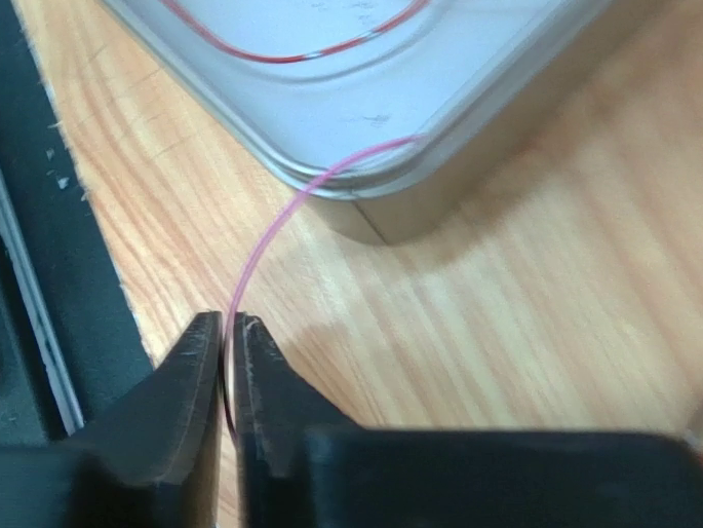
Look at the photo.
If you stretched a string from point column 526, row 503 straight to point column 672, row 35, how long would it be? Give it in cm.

16.7

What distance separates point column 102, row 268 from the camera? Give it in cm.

19.7

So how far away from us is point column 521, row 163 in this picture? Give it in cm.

17.4

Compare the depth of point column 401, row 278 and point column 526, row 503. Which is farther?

point column 401, row 278

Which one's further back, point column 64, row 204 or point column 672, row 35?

point column 64, row 204

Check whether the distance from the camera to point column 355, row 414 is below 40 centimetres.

Yep

